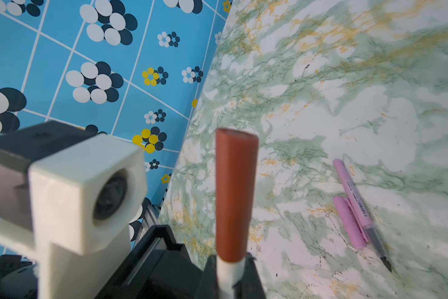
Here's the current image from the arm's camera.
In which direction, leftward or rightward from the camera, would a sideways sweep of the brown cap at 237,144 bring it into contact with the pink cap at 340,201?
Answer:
Rightward.
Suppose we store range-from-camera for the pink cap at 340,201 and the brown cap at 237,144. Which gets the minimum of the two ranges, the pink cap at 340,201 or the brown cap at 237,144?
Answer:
The brown cap.
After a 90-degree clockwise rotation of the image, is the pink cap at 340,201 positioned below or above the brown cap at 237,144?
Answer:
Below.
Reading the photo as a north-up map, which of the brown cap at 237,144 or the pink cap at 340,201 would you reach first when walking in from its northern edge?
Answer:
The brown cap.
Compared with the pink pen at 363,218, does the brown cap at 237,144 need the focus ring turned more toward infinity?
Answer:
No.
